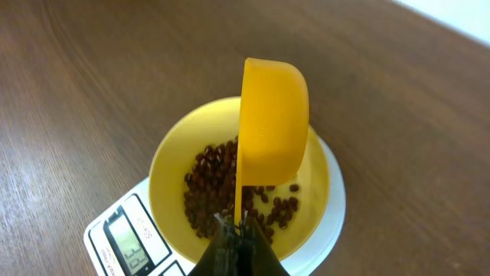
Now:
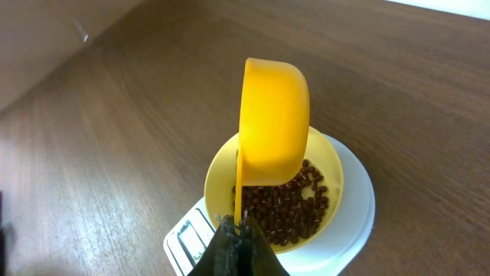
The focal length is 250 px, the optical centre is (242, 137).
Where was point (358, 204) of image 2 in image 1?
[331, 209]
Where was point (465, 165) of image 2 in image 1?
[430, 175]
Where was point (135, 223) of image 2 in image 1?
[45, 204]
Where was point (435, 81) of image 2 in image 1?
[410, 85]
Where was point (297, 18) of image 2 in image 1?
out of view
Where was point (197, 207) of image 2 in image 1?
[134, 192]
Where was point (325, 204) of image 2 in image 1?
[295, 206]
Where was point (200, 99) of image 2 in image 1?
[151, 57]
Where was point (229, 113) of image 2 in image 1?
[186, 81]
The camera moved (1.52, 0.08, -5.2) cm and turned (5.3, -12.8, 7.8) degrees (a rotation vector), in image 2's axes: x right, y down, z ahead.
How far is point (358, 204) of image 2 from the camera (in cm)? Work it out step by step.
In image 1: (331, 209)
Lens distortion: small
Without the rotation = (331, 209) rotated by (-5.3, 12.8, -7.8) degrees = (417, 226)
Disparity in x = 417 - 358 = 59 px
Pixels from centre = 417 - 242 = 175 px
Depth = (focal length × move right - pixels from centre × move ahead) / disparity = (250 × 1.52 - 175 × (-5.2)) / 59 = (380 - (-910)) / 59 = 1290 / 59 = 21.9 cm
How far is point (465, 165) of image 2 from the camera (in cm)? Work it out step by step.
In image 1: (430, 175)
Lens distortion: small
Without the rotation = (430, 175) rotated by (-5.3, 12.8, -7.8) degrees = (548, 174)
Disparity in x = 548 - 465 = 83 px
Pixels from centre = 548 - 242 = 306 px
Depth = (focal length × move right - pixels from centre × move ahead) / disparity = (250 × 1.52 - 306 × (-5.2)) / 83 = (380 - (-1591.2)) / 83 = 1971.2 / 83 = 23.7 cm
